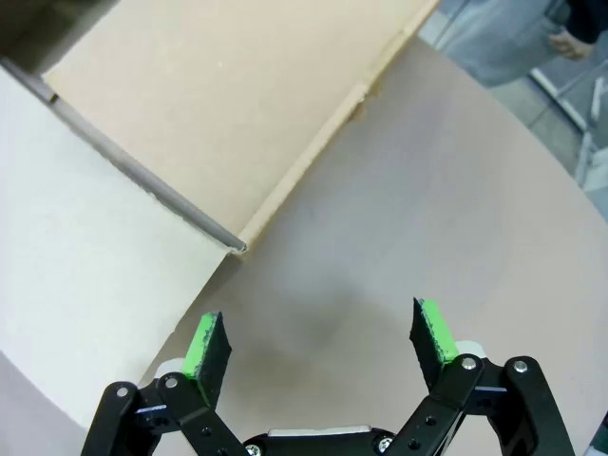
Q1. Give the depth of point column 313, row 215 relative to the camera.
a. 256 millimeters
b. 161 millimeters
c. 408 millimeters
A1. a

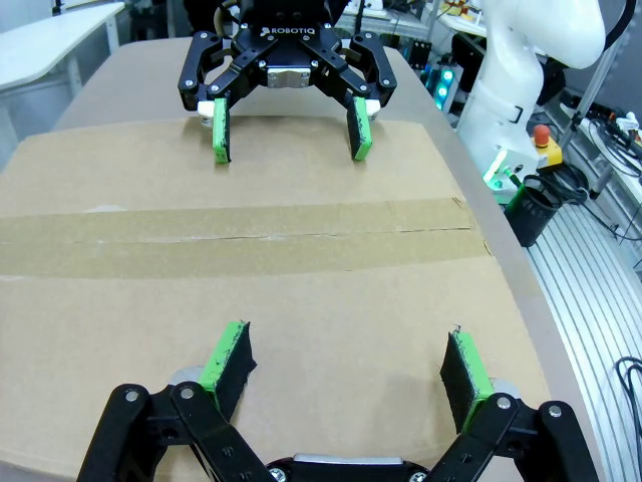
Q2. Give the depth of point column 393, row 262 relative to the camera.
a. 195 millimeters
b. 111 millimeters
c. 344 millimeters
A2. a

